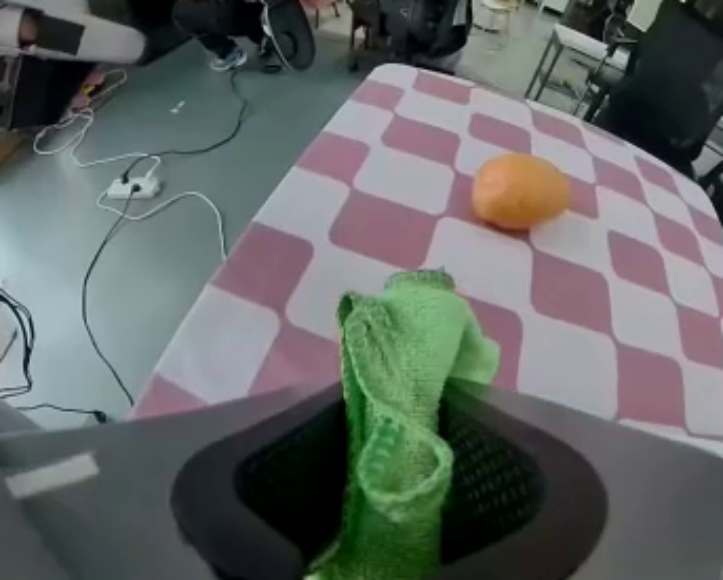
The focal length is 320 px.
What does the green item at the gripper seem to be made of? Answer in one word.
Fabric
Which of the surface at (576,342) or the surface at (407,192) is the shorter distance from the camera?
the surface at (576,342)
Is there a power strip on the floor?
Yes, a white power strip is lying on the floor to the left of the table.
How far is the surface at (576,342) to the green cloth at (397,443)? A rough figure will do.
22 cm
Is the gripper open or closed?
Closed on an item
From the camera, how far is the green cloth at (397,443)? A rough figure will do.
8 cm
